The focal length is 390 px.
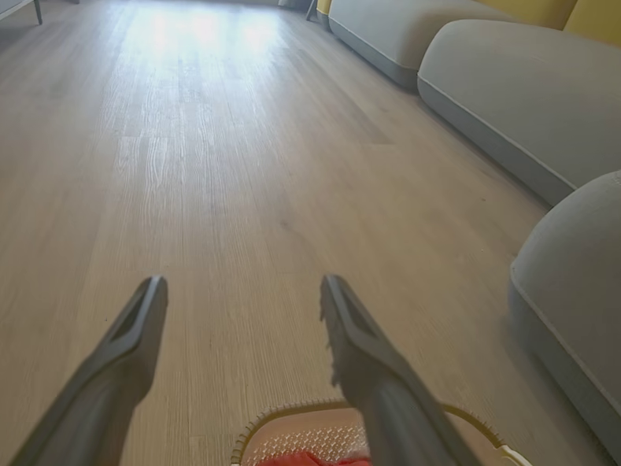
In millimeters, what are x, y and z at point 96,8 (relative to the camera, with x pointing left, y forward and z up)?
(1445, 2421, 1532)

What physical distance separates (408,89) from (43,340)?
180.3 centimetres

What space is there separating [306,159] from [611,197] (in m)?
0.78

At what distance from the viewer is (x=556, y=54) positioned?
121.4 centimetres

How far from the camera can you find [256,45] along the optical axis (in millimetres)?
2188

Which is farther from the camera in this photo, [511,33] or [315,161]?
[511,33]

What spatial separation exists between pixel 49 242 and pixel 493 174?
128.6cm

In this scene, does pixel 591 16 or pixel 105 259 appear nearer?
pixel 105 259

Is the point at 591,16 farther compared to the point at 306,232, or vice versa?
the point at 591,16

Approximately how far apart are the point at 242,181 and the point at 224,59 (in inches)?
45.12

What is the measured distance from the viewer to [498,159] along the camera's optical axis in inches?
52.69

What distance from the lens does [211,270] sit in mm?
764

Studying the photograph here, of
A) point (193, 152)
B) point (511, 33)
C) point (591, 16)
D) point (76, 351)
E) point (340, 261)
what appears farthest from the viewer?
point (591, 16)

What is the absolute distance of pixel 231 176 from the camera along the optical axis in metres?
1.06

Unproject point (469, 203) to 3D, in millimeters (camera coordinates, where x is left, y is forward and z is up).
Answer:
(-440, 1152, 82)

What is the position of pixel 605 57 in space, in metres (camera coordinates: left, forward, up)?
(-0.870, 1.240, 0.520)

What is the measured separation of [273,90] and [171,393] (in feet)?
4.55

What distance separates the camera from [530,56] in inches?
48.26

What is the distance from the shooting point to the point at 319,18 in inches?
113.80

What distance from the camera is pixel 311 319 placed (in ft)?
2.33

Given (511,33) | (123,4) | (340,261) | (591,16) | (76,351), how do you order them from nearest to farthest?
1. (76,351)
2. (340,261)
3. (511,33)
4. (591,16)
5. (123,4)

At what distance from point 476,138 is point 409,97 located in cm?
50.5

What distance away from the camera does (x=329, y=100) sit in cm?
164.5
